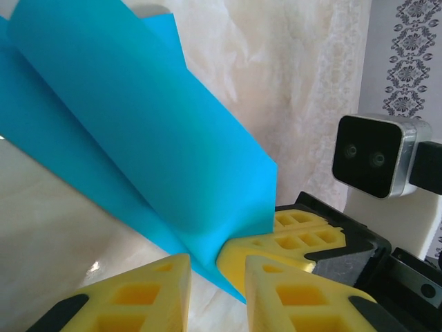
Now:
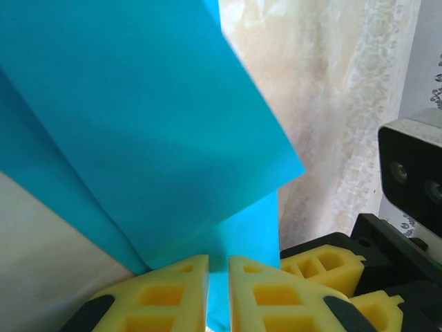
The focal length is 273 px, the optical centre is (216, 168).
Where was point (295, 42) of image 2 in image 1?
[268, 79]
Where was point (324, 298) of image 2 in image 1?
on the gripper
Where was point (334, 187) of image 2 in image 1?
hidden
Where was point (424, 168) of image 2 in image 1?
moved
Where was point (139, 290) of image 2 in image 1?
on the gripper
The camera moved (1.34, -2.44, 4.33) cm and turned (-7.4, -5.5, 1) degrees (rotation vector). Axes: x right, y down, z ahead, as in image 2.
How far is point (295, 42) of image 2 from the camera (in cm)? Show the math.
Same point in image 1: (268, 79)
Lens distortion: small
Corrected for the turn = (268, 79) rotated by (7.4, 5.5, -1) degrees = (297, 34)
Disparity in y = 34 - 42 = -8 px, too small to triangulate
Depth ≈ 12.3 cm
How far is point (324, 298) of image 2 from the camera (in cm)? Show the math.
Same point in image 1: it moves with the camera, so can't triangulate
Depth ≈ 6.2 cm
